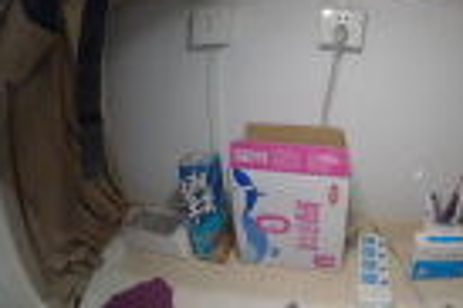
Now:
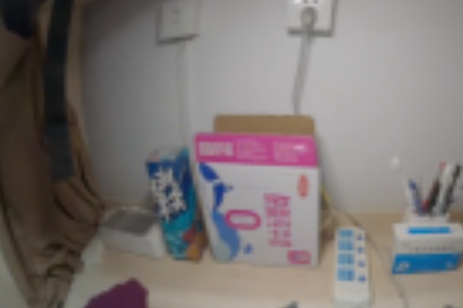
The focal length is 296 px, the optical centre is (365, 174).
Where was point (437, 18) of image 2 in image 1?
[460, 39]
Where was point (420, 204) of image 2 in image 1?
[439, 214]
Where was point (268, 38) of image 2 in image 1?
[300, 52]
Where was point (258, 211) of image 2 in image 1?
[288, 216]
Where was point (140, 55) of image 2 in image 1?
[169, 59]
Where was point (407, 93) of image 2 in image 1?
[429, 109]
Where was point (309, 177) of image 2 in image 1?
[340, 186]
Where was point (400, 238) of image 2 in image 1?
[420, 246]
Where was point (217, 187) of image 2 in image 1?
[250, 193]
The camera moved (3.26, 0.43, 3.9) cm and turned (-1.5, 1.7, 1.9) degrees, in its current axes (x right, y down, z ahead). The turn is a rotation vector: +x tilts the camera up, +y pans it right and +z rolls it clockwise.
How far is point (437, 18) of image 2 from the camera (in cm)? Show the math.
Same point in image 1: (460, 39)
Lens distortion: too large to triangulate
Depth by eye ≈ 57.1 cm
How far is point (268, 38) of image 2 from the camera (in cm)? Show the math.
Same point in image 1: (300, 52)
Lens distortion: too large to triangulate
Depth by eye ≈ 54.8 cm
